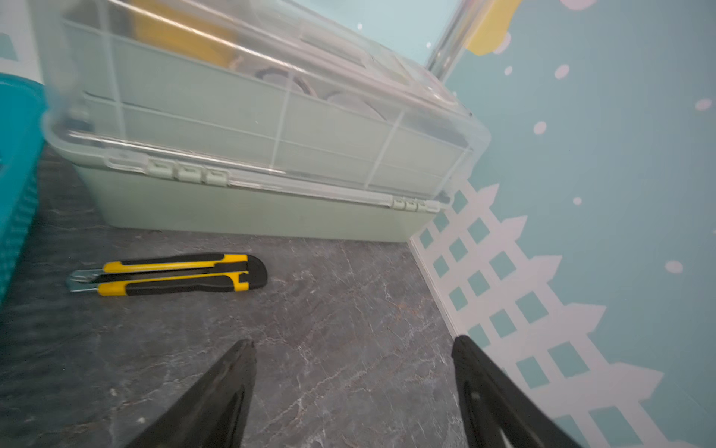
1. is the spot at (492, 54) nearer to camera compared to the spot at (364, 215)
no
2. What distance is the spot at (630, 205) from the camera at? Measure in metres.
0.269 meters
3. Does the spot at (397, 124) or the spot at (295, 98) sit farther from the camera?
the spot at (397, 124)
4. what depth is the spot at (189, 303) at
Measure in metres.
0.251 meters
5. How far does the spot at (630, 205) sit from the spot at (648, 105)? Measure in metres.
0.097 meters
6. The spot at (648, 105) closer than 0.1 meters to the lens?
no
